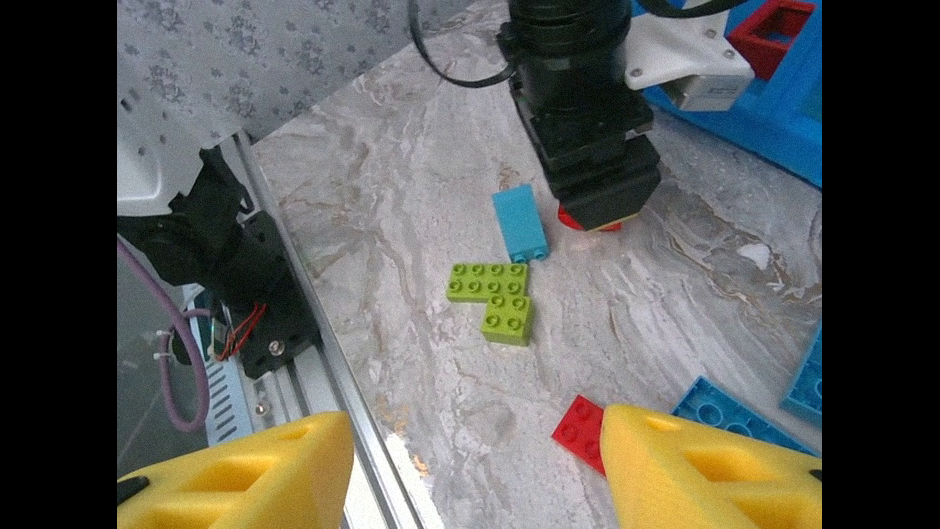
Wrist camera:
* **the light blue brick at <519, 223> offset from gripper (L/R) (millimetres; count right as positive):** 38
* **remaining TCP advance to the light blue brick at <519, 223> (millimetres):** 248
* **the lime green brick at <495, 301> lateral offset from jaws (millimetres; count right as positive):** 18
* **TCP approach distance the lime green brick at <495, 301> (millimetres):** 209
